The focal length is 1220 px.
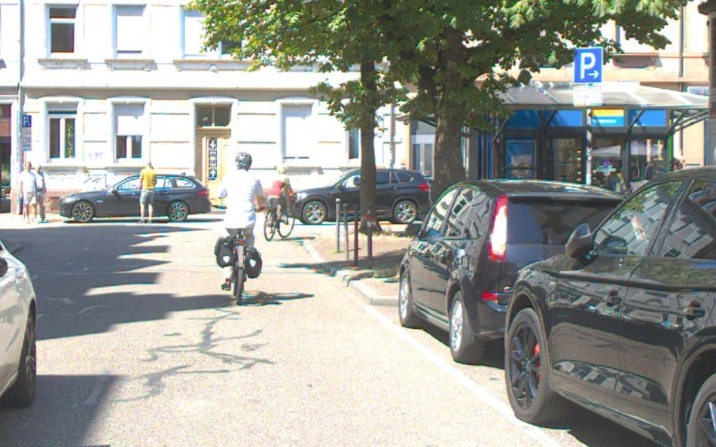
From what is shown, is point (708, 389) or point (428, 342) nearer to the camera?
point (708, 389)

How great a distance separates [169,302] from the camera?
15281 millimetres

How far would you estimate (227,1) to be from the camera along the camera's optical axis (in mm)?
24484

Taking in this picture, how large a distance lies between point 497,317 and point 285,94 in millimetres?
33702

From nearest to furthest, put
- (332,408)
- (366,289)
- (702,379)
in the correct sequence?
(702,379) → (332,408) → (366,289)

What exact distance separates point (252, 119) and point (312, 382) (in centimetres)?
3445

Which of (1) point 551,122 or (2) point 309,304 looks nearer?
(2) point 309,304

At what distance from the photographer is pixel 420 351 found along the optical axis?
37.7 feet

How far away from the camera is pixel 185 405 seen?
819 cm

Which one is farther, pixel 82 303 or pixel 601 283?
pixel 82 303

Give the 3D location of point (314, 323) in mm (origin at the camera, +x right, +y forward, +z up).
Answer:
(-489, 13495, -1059)

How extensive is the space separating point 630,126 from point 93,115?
905 inches

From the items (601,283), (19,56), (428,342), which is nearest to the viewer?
(601,283)

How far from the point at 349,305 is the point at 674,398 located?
9727 mm

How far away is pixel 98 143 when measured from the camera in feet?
140

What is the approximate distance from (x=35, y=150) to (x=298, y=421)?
120 ft

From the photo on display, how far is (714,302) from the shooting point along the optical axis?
5.60 metres

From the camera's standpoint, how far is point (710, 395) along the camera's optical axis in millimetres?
5766

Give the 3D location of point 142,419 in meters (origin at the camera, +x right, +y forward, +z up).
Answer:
(-1.37, 7.71, -1.19)

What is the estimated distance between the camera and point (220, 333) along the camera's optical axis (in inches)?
483

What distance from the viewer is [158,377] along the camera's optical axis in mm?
9524

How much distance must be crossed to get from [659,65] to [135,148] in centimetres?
2038

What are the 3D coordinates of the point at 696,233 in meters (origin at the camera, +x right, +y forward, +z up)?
(1.67, 6.16, -0.04)
